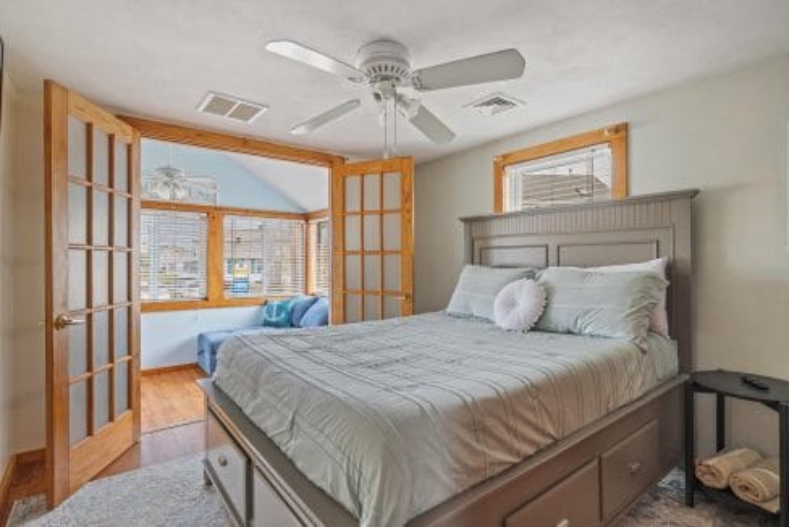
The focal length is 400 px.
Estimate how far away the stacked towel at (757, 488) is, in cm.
189.3
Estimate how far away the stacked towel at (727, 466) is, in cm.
205.2
